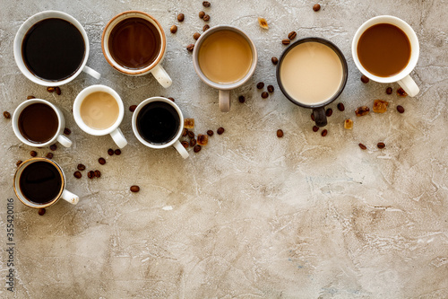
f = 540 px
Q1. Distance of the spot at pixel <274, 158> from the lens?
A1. 77.5 centimetres.

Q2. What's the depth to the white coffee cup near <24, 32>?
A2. 73.3 centimetres.

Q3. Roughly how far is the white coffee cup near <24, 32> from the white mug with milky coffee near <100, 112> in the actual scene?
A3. 14.6 centimetres.

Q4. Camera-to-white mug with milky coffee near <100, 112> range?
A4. 75.0 centimetres.

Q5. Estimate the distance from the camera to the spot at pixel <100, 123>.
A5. 75.1 centimetres.

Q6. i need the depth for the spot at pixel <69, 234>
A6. 78.2 centimetres.

